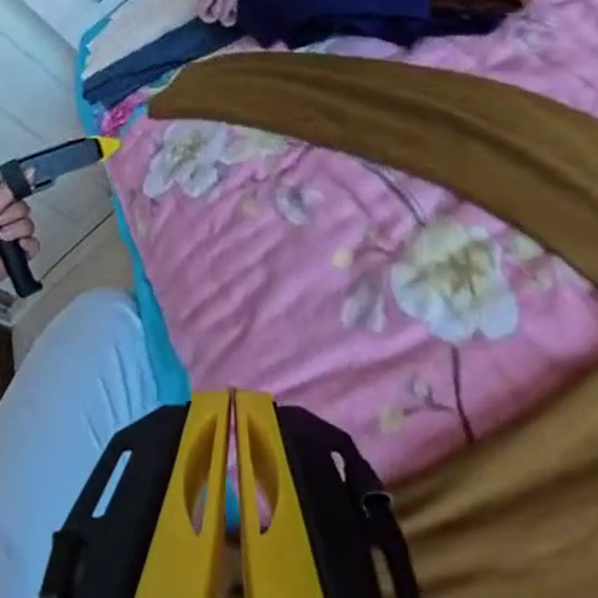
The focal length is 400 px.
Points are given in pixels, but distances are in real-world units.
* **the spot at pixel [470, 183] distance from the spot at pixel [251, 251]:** 14.9 cm
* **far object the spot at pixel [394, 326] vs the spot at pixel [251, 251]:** the spot at pixel [251, 251]
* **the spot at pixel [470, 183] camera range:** 23.6 cm
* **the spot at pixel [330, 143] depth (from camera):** 28.8 cm
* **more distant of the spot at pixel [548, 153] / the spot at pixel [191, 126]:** the spot at pixel [191, 126]
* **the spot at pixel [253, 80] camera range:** 33.2 cm
